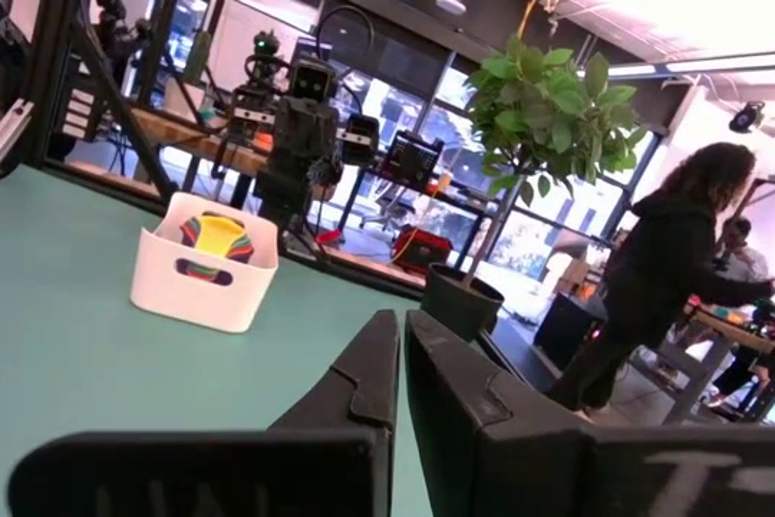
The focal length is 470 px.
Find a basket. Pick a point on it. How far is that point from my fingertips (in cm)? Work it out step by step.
Where the fingertips would meet: at (413, 337), depth ≈ 10.9 cm
Basket: at (175, 295), depth ≈ 44.9 cm
Ahead = object depth − fingertip depth = 44.9 − 10.9 = 34.0 cm
Right of the fingertips ≈ -19.5 cm
Down from the fingertips ≈ 1.8 cm
Straight-line distance = √(ahead² + right² + down²) = √(34.0² + (-19.5)² + 1.8²) = 39.2 cm
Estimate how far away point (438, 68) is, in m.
3.891
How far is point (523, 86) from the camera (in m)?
0.537
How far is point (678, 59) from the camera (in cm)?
393.4
